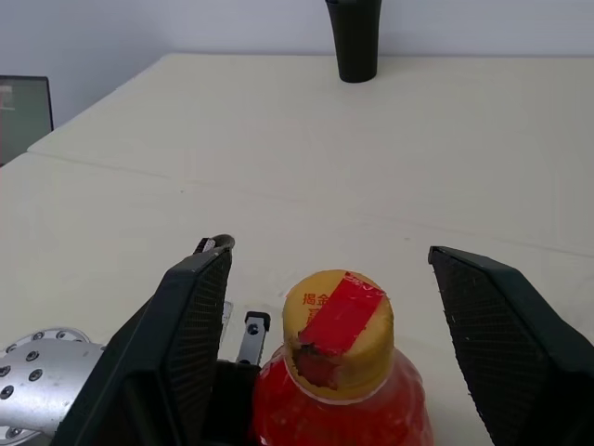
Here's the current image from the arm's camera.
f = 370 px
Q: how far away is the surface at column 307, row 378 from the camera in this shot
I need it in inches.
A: I'd estimate 4 inches.
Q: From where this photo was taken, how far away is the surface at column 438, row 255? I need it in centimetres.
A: About 10 centimetres from the camera.
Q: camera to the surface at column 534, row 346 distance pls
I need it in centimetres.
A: Approximately 6 centimetres.
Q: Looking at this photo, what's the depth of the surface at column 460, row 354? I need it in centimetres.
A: 9 centimetres.
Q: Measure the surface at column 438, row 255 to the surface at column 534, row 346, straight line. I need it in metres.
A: About 0.04 metres.
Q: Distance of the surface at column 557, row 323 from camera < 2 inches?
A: no
